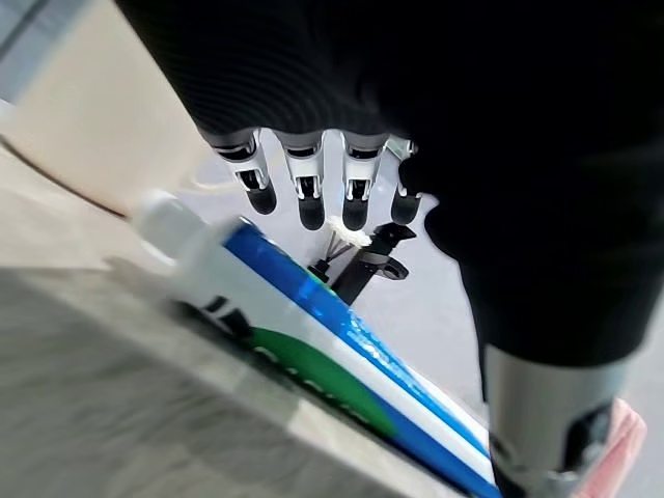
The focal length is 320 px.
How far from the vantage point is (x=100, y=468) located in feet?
0.206

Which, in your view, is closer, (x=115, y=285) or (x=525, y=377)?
(x=525, y=377)

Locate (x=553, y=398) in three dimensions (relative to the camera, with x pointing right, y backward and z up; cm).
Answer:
(4.7, -7.1, -2.9)

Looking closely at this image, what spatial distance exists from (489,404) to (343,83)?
0.086 metres

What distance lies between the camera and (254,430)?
95mm

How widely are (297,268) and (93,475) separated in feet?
0.327

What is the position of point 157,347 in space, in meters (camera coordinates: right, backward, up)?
(-0.050, -0.088, -0.021)

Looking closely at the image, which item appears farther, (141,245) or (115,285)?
(141,245)

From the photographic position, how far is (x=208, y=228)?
14.1 centimetres

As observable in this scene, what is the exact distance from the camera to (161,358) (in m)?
0.085

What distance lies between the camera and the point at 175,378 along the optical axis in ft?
0.280

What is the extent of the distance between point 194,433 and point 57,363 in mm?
34

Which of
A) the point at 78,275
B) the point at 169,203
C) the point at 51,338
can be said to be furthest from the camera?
the point at 169,203

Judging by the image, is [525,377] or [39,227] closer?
[525,377]

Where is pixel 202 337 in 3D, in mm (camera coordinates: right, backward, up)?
(-49, -115, -25)

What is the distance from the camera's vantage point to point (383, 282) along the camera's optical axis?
0.690 metres

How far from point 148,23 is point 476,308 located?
8.5 cm

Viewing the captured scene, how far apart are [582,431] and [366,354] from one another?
9.5 cm

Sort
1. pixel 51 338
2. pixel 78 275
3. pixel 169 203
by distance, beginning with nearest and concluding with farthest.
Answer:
pixel 51 338 < pixel 78 275 < pixel 169 203

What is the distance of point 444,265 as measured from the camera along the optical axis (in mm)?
719

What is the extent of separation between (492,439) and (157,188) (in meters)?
0.222

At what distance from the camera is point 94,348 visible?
7.4 cm

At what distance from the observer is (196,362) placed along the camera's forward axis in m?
0.096
